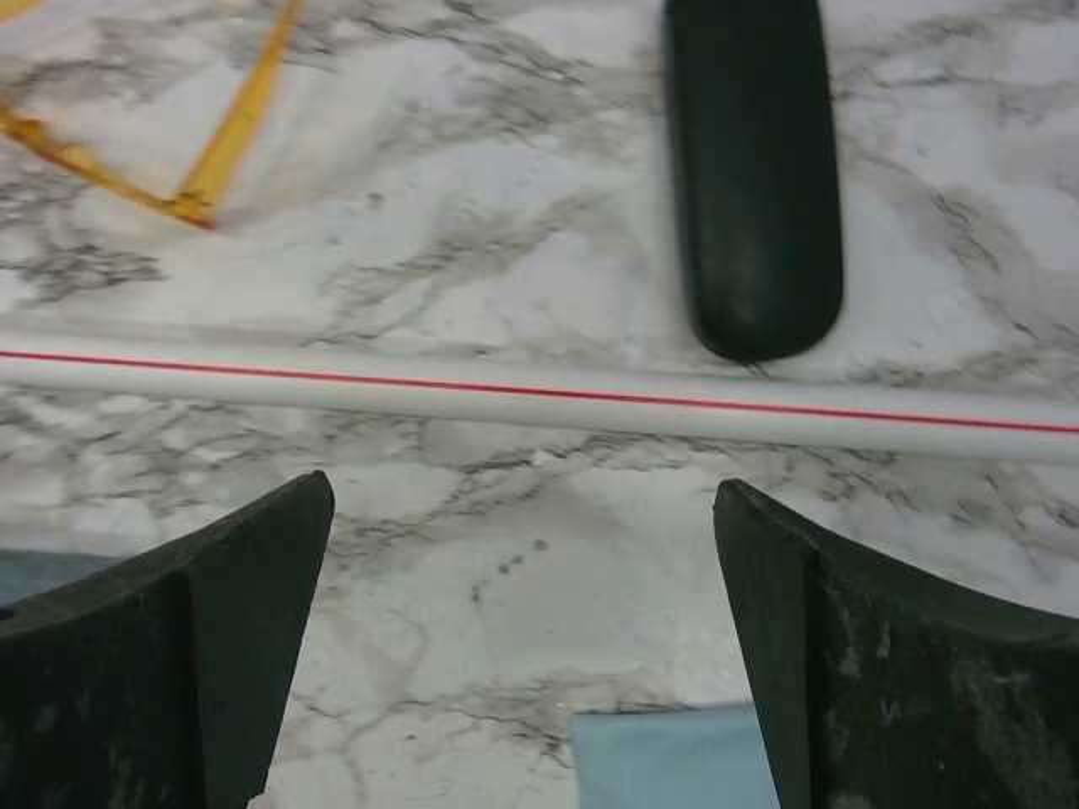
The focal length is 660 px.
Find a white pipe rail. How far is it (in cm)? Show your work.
Pixel: (540, 398)
Edges: (537, 423), (541, 369)
Apparent size = √((541 − 537)² + (423 − 369)²) = 54 px
Real size ≈ 2.2 cm
Distance = focal length × real size ÷ apparent size = 660 × 2.2 ÷ 54 = 26.9 cm
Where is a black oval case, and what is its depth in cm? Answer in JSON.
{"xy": [754, 167], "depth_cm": 24.3}
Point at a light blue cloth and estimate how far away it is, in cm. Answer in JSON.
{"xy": [675, 760], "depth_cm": 27.5}
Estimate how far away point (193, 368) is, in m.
0.27
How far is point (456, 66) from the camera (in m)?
0.29
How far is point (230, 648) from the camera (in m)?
0.10
